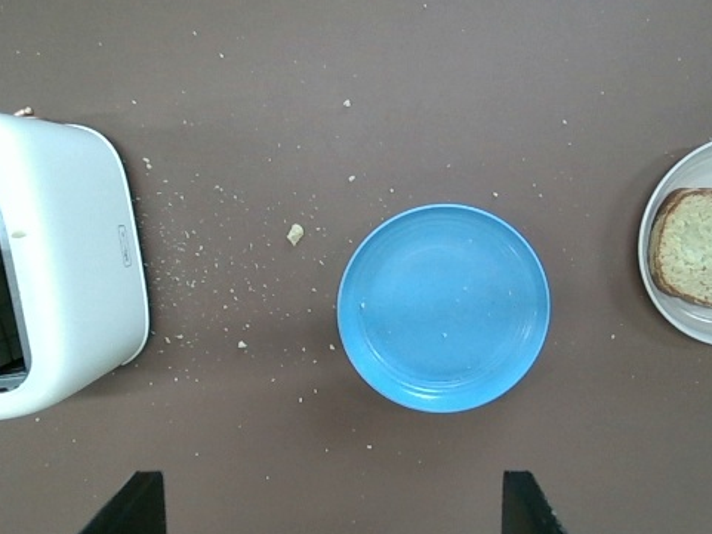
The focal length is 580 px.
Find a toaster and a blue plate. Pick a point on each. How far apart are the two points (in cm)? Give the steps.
Toaster: at (22, 197), depth ≈ 38.8 cm
Blue plate: at (444, 301), depth ≈ 54.9 cm
Gap in the image plane ≈ 31.8 cm
Depth gap = 54.9 - 38.8 = 16.1 cm
Total distance = √(gap in the image plane² + depth gap²) = √(31.8² + 16.1²) = 35.6 cm
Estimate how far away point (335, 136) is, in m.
0.536
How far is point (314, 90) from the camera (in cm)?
53.1
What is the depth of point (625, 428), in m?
0.569
